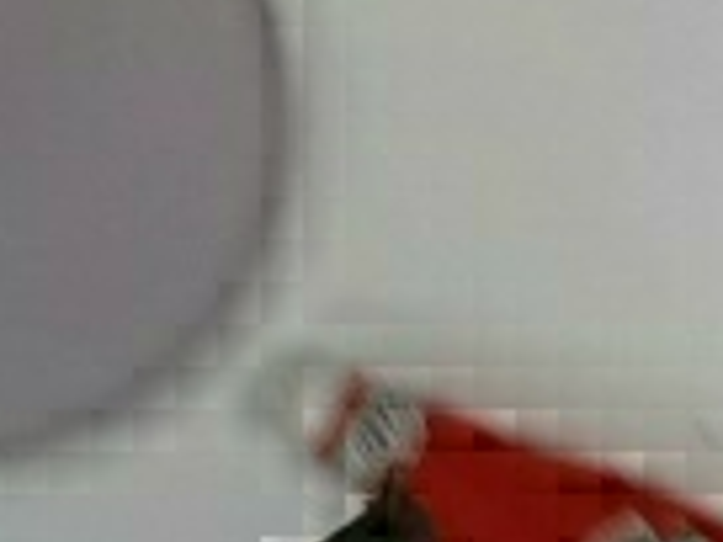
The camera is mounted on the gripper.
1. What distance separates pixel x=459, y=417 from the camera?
about 56.8 cm
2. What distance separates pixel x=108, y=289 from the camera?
about 57.6 cm
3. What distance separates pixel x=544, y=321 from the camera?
about 58.0 cm
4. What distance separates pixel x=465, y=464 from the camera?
about 55.8 cm
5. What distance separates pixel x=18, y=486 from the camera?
about 57.4 cm
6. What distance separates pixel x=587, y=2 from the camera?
about 58.8 cm
